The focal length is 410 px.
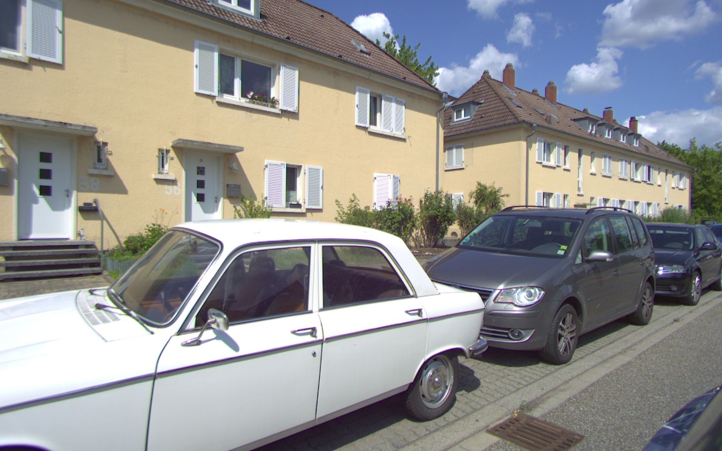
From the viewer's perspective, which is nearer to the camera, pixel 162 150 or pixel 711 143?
pixel 162 150

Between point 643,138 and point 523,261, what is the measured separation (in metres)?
42.9

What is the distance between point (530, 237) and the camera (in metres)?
6.40

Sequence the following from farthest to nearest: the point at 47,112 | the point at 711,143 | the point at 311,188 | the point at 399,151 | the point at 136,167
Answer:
the point at 711,143
the point at 399,151
the point at 311,188
the point at 136,167
the point at 47,112

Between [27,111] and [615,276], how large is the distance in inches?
429

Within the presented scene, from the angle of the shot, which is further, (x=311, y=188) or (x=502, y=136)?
(x=502, y=136)

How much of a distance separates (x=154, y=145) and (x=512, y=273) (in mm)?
9053

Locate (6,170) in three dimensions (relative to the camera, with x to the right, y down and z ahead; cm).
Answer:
(-711, -107, 801)

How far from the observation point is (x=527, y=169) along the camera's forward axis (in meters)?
22.6

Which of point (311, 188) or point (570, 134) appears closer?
point (311, 188)

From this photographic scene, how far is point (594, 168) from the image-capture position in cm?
2786

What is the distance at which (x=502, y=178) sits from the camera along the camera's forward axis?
23.4 meters

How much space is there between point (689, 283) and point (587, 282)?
4397mm

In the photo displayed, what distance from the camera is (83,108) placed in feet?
29.5

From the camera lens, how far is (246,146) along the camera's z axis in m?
11.6

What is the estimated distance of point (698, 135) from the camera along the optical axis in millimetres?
49343

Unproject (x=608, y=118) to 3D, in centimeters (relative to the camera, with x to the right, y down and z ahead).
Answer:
(2171, -909, 3723)

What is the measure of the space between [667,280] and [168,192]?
35.2 feet

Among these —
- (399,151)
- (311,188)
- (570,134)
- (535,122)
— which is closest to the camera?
(311,188)

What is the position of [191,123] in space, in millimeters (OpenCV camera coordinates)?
(-4433, -2573, 10608)

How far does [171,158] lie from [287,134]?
3.57 metres

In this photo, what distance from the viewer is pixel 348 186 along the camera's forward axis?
1421 centimetres

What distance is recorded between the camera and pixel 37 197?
8.61 m
